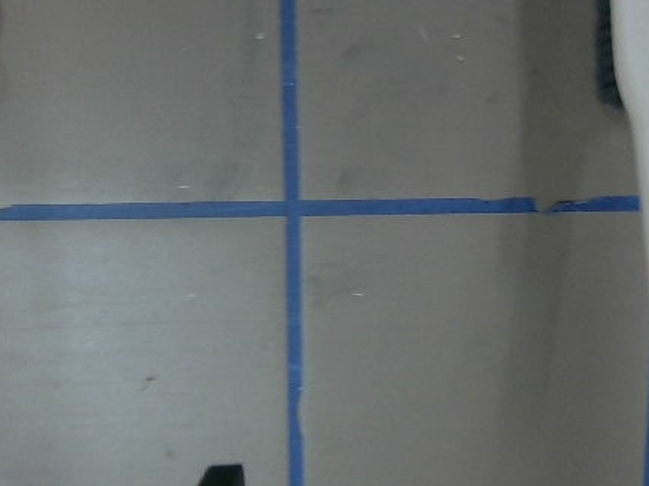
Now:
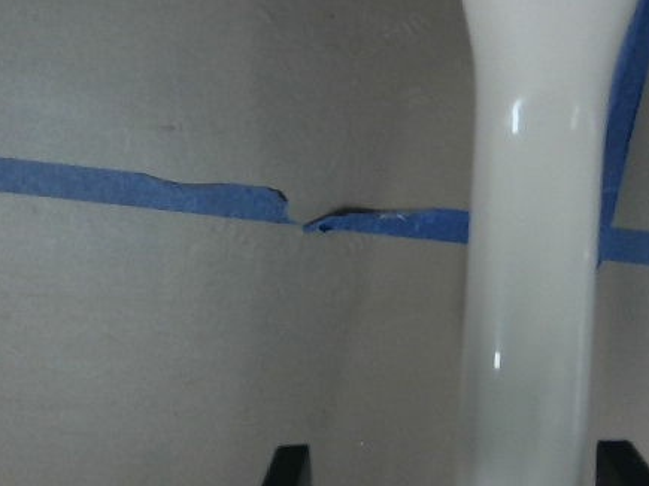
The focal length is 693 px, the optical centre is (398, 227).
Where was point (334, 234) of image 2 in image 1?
[558, 214]
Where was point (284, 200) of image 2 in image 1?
[535, 201]
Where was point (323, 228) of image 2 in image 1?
[553, 212]
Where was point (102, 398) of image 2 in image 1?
[452, 313]
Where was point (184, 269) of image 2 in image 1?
[491, 240]
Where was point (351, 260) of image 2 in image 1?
[565, 225]
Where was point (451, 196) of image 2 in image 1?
[606, 190]
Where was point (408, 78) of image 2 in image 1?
[583, 142]
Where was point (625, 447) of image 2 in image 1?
on the gripper
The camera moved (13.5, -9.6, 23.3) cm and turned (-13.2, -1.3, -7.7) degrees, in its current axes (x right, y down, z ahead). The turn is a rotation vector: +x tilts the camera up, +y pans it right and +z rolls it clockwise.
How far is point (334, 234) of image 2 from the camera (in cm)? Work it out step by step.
Match in image 1: (558, 214)
Lens distortion: small
With the camera's turn undone = (558, 214) rotated by (13.2, 1.3, 7.7) degrees = (591, 74)
Parallax in x = 591 - 334 = 257 px
Pixels from centre = 591 - 398 = 193 px
Depth = (focal length * move right - pixels from centre * move ahead) / parallax = (693 * 13.5 - 193 * 23.3) / 257 = (9355.5 - 4496.9) / 257 = 4858.6 / 257 = 18.9 cm
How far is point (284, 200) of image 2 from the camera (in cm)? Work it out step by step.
Match in image 1: (535, 201)
Lens distortion: small
With the camera's turn undone = (535, 201) rotated by (13.2, 1.3, 7.7) degrees = (570, 58)
Parallax in x = 570 - 284 = 286 px
Pixels from centre = 570 - 398 = 172 px
Depth = (focal length * move right - pixels from centre * move ahead) / parallax = (693 * 13.5 - 172 * 23.3) / 286 = (9355.5 - 4007.6) / 286 = 5347.9 / 286 = 18.7 cm
